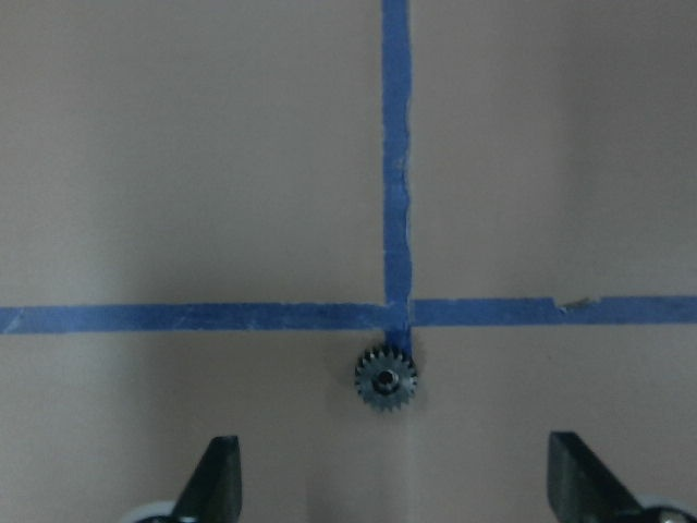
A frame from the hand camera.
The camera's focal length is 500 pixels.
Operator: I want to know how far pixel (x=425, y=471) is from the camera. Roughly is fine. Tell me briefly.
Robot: It's roughly 0.19 m from the lens.
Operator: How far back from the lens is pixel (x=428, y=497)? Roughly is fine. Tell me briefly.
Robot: 0.19 m from the camera.
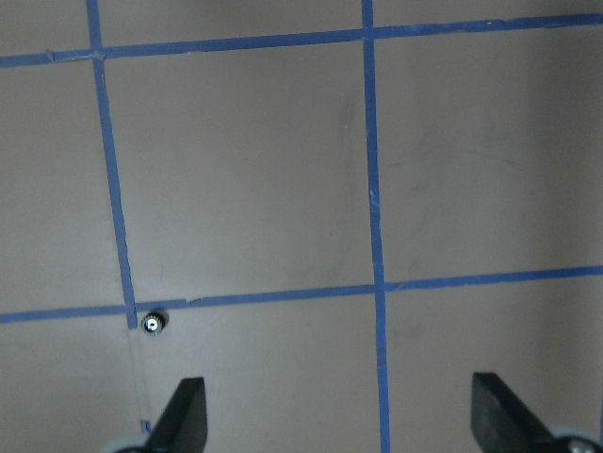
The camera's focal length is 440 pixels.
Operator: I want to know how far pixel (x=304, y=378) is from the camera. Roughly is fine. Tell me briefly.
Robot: It's roughly 0.45 m from the lens.
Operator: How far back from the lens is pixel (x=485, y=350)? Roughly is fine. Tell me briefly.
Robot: 0.45 m from the camera.
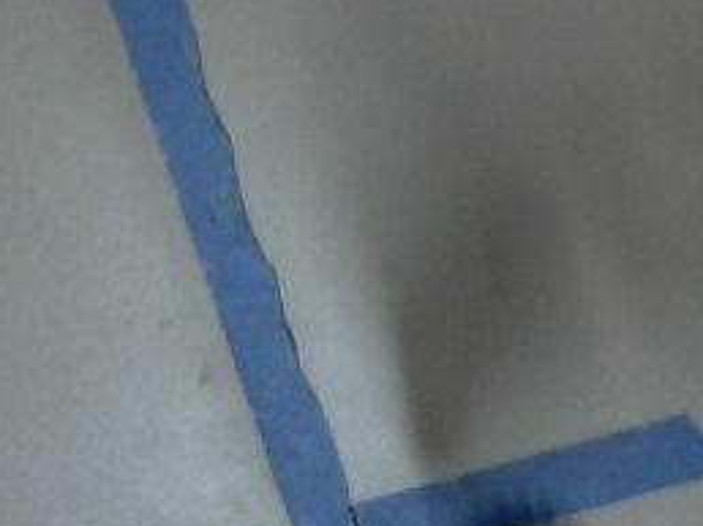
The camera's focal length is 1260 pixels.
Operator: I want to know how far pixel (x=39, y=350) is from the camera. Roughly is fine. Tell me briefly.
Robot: It's roughly 0.19 m from the lens.
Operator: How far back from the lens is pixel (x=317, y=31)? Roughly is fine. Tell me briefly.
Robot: 0.17 m from the camera.
